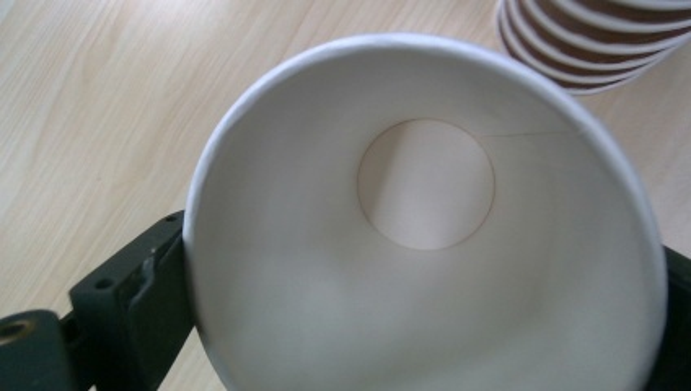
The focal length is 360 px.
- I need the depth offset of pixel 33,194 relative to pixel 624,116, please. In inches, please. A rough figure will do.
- Approximately 2 inches
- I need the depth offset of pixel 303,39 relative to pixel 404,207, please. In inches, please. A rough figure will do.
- Approximately 2 inches
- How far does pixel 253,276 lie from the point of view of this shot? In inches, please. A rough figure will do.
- Approximately 3 inches
